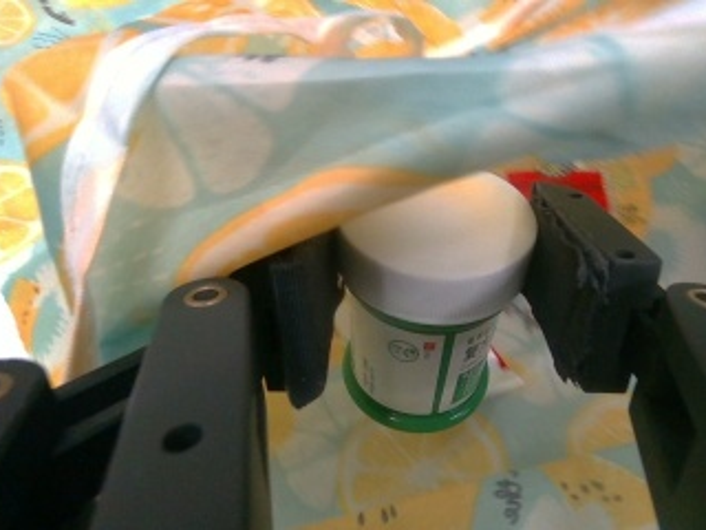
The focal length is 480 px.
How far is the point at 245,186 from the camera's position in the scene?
0.083 meters

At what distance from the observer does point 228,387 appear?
0.062 metres

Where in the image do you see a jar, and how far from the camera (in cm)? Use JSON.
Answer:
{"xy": [424, 321], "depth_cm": 9.5}

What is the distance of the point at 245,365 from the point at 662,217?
0.610 ft

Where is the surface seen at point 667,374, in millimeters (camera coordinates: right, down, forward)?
(49, 17, 70)

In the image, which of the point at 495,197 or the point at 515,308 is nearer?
the point at 495,197

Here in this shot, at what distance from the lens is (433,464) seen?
0.151m

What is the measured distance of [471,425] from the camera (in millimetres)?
154

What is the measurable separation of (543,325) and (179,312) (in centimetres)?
7.0

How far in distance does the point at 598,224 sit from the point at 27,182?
210 millimetres

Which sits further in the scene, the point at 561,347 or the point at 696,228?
the point at 696,228

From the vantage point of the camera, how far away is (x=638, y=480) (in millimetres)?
146

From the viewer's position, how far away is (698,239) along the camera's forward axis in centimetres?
17.8

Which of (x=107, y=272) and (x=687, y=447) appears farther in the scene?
(x=107, y=272)

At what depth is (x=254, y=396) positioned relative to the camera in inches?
2.48

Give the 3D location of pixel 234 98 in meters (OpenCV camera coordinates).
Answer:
(-0.018, -0.026, 0.076)

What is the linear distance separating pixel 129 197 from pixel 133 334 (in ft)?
0.090

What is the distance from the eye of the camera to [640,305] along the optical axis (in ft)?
0.251
